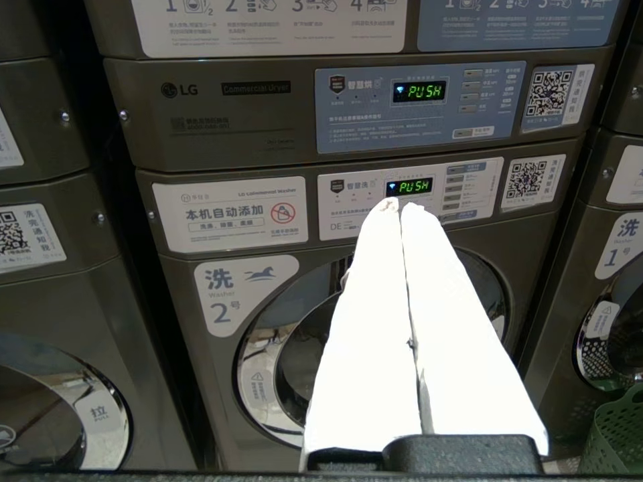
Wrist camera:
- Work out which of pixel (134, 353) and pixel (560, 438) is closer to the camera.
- pixel (134, 353)
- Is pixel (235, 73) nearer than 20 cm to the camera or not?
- no
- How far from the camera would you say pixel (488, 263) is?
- 75.3 cm
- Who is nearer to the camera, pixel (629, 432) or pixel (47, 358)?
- pixel (47, 358)
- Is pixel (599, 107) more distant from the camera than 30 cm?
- yes
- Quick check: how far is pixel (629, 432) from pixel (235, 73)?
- 131.6 cm
